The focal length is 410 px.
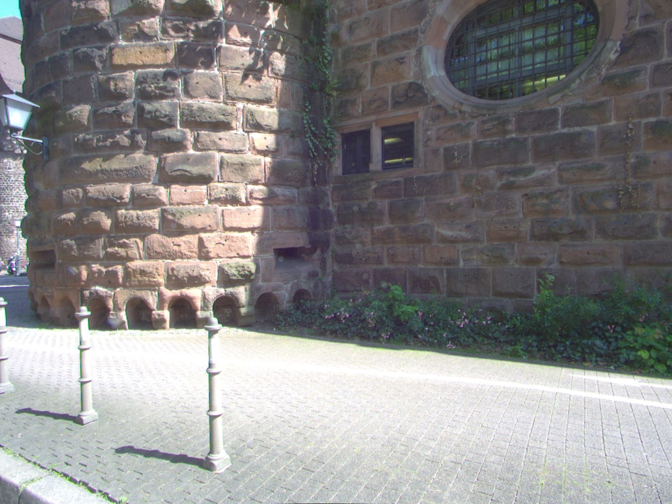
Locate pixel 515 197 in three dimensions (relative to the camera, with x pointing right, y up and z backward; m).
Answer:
(2.80, 0.81, -6.55)

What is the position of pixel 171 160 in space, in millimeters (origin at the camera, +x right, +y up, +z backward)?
(-2677, 1426, -6636)

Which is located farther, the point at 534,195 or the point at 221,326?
the point at 221,326

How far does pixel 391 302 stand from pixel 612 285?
9.95 feet

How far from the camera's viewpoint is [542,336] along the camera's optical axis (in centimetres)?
576

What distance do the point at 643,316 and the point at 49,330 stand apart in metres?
8.85

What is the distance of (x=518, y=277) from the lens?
6509mm

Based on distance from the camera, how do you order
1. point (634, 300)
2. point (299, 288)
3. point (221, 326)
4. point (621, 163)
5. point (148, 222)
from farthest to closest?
point (299, 288) > point (221, 326) > point (148, 222) > point (621, 163) > point (634, 300)

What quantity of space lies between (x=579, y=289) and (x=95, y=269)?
24.8ft

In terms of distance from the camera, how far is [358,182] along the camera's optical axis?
785cm

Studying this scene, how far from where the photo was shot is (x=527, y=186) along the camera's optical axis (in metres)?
6.46

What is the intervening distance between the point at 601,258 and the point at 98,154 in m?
7.94

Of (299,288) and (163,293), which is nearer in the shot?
(163,293)

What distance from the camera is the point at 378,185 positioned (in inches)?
302

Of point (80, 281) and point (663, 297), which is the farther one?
point (80, 281)

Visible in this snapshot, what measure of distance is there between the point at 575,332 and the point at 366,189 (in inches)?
160

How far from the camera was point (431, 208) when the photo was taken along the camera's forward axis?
718 centimetres

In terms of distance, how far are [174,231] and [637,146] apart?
6.92m

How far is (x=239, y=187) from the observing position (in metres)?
6.93

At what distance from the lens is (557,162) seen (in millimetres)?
6272

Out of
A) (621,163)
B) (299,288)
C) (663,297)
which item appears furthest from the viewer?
(299,288)

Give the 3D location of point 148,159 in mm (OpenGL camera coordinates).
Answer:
(-3046, 1449, -6631)

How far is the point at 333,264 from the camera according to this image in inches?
321
